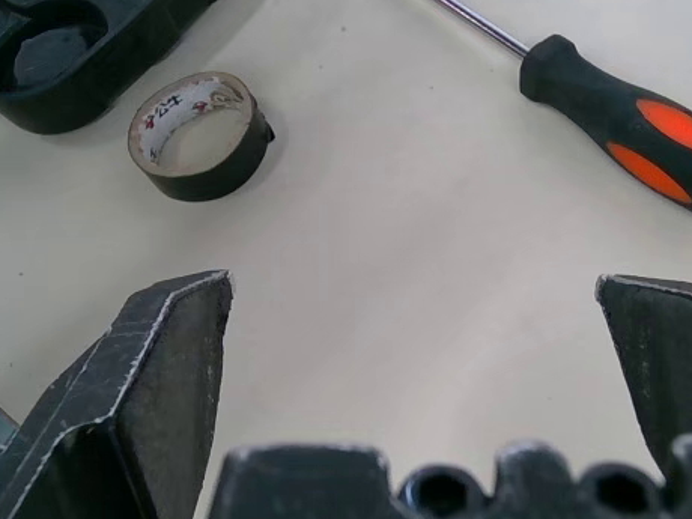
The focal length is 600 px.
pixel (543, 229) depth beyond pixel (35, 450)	15.1 cm
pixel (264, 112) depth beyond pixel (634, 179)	4.4 cm
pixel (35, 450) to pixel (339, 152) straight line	19.3 cm
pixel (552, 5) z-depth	24.9 cm
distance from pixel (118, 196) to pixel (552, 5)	19.8 cm
